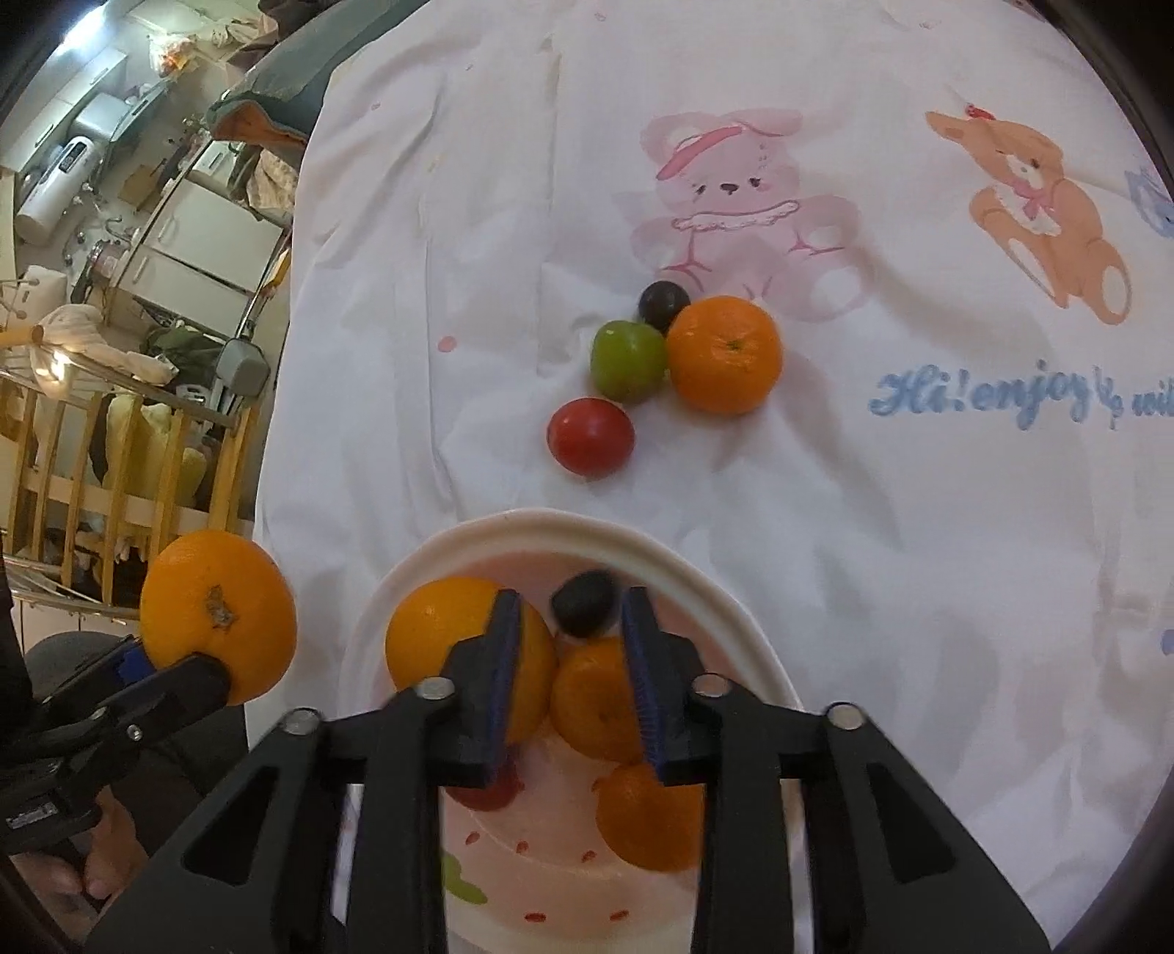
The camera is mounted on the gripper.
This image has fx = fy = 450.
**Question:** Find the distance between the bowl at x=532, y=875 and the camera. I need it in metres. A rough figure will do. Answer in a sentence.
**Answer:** In this image, the depth of the bowl at x=532, y=875 is roughly 0.14 m.

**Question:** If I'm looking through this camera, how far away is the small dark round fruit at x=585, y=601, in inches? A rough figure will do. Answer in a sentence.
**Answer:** From the viewpoint of this photo, the small dark round fruit at x=585, y=601 is 6 in away.

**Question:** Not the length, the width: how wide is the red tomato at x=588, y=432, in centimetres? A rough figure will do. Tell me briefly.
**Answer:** The red tomato at x=588, y=432 measures 3 cm across.

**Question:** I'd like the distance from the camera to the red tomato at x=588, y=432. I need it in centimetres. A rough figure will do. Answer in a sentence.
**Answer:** From where the picture was taken, the red tomato at x=588, y=432 is about 16 cm away.

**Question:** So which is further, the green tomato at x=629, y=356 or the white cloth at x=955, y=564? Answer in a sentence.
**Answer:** Of the pair the green tomato at x=629, y=356 and the white cloth at x=955, y=564, the one farther out is the green tomato.

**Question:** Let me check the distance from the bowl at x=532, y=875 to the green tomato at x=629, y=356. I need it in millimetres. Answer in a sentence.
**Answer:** As the crow flies, the bowl at x=532, y=875 to the green tomato at x=629, y=356 is 220 mm.

